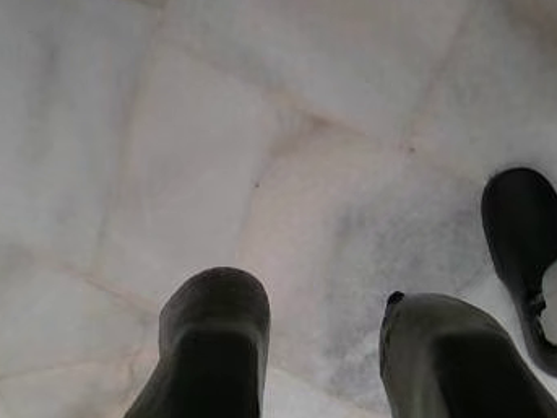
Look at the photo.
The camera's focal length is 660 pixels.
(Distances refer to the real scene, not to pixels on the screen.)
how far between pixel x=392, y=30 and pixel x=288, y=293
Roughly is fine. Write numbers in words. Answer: Eleven inches.
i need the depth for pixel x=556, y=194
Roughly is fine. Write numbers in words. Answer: Twenty-four inches.
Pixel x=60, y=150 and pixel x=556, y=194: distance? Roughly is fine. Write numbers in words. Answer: Twenty inches.
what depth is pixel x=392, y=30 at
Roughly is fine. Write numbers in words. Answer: Twenty-five inches.
